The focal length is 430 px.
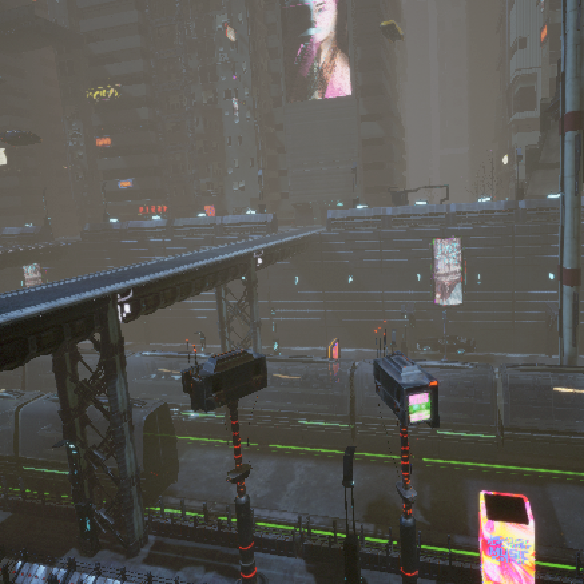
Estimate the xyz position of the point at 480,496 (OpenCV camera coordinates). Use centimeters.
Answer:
(1017, 1083, 2288)

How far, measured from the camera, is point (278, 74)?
179 ft

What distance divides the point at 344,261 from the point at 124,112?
37.8 metres

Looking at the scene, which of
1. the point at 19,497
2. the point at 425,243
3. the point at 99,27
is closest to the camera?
the point at 19,497

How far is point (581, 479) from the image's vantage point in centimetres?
2300

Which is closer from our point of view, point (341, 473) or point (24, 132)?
point (341, 473)

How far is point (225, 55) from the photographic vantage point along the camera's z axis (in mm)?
54043

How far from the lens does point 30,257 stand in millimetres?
48780

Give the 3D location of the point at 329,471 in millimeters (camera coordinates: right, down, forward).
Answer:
(2415, 10655, 26618)

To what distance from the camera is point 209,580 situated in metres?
18.8

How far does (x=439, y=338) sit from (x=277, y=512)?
2325 cm

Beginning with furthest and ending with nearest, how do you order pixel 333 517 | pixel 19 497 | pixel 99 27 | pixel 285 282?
pixel 99 27 > pixel 285 282 > pixel 19 497 > pixel 333 517

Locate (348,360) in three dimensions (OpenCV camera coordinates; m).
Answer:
(5.52, 6.31, 40.88)

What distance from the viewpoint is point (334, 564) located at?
61.3ft

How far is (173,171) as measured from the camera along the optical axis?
60.8 metres

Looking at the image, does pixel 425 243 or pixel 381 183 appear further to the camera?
pixel 381 183

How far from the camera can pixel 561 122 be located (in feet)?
75.5

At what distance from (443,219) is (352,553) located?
98.0 feet

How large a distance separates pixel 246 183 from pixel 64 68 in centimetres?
3114

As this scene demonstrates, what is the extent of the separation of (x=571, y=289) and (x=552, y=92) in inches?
1395

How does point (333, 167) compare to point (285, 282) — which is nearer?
point (285, 282)

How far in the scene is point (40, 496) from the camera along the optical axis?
77.9ft

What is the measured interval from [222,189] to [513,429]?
1890 inches
